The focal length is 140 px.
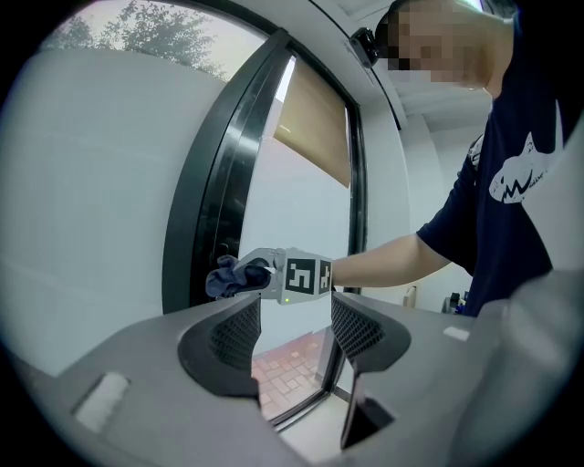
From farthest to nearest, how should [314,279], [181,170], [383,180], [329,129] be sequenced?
[383,180] > [329,129] > [181,170] > [314,279]

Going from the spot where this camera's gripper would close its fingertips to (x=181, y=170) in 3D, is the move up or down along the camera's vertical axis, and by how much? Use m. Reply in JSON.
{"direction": "up", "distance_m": 0.191}

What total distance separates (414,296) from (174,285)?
1342 millimetres

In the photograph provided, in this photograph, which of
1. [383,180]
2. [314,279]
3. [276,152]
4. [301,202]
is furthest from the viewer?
[383,180]

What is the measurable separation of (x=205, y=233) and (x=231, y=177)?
0.530ft

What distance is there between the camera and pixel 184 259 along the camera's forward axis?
0.251m

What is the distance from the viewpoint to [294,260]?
20.7cm

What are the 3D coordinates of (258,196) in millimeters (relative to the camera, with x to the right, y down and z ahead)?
(-112, -115, 434)

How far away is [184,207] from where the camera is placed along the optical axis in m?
0.251

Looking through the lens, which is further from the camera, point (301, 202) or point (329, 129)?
point (329, 129)

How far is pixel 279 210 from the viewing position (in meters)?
0.487

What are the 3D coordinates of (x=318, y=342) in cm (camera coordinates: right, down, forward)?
(14.0, 62.7, 65.0)

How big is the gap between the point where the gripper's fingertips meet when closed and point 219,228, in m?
0.294

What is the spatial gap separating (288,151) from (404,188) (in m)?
0.764

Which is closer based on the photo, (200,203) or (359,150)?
(200,203)

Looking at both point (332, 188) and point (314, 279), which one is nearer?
point (314, 279)

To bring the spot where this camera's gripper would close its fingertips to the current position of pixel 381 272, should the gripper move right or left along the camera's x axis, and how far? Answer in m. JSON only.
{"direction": "right", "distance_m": 0.168}

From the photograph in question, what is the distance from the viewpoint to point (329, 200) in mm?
682

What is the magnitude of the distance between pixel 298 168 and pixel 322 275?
18.99 inches

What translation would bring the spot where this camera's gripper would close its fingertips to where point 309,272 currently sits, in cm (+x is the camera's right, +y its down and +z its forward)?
(1.5, 0.4, 7.8)

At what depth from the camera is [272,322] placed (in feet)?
1.499

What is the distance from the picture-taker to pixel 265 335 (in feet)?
1.415

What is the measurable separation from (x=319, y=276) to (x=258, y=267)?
0.437 feet

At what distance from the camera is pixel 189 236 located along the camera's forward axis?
0.258 metres

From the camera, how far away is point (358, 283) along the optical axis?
10.27 inches

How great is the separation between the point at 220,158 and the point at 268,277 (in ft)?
1.033

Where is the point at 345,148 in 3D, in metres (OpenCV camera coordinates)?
(0.342, -0.549, 0.791)
